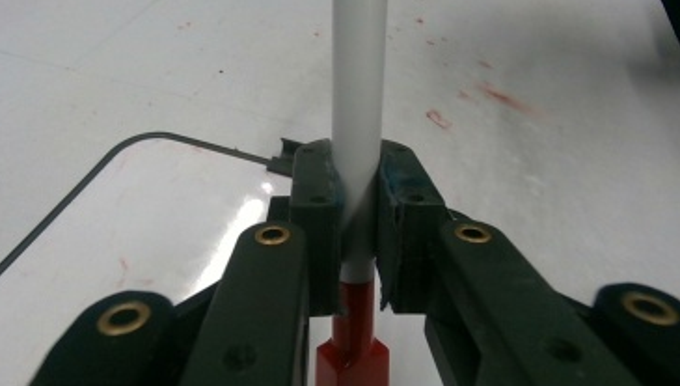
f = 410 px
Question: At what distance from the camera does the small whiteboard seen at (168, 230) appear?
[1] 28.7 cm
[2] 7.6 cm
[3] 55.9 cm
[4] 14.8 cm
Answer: [4]

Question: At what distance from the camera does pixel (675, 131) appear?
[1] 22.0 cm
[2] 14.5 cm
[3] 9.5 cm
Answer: [1]

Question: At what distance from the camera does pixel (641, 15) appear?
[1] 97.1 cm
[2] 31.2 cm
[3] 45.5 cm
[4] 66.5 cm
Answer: [2]

